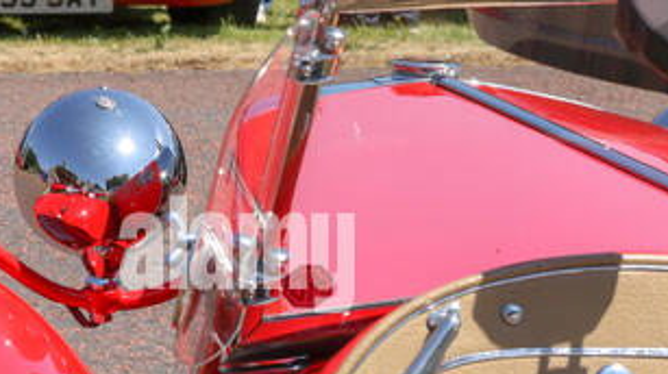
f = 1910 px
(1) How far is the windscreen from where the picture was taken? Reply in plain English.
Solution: The camera is 1.80 m from the windscreen.
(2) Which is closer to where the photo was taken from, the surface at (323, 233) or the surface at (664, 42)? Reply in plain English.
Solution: Looks like the surface at (323, 233).
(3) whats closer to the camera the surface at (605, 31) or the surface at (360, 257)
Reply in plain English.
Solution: The surface at (360, 257) is the nearer one.
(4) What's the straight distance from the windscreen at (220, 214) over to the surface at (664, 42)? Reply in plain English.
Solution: 0.63 m
